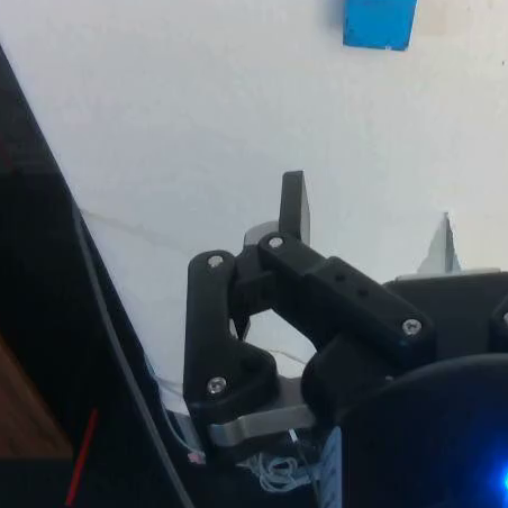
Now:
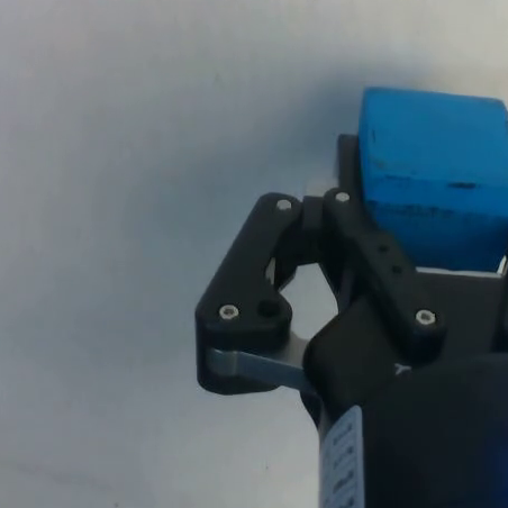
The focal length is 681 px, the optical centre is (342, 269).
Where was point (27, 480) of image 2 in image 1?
[168, 282]
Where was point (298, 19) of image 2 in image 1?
out of view
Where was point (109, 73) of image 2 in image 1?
out of view
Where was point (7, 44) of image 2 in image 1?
out of view
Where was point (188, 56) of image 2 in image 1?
out of view
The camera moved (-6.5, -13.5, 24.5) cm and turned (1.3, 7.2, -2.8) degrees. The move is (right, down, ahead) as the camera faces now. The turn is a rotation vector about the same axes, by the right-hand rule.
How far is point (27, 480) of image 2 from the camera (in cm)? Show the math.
Same point in image 1: (168, 282)
Lens distortion: small
With the camera's turn undone = (168, 282) rotated by (-1.3, -7.2, 2.8) degrees = (72, 287)
Disparity in y = 287 - 480 = -193 px
Pixels from centre = 287 - 269 = 18 px
Depth = (focal length * move down - pixels from centre * move ahead) / disparity = (681 * (-13.5) - 18 * 24.5) / (-193) = (-9193.5 - 441) / (-193) = -9634.5 / (-193) = 49.9 cm
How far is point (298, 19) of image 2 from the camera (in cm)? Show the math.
Same point in image 1: out of view, so can't triangulate
Estimated depth: about 26.3 cm
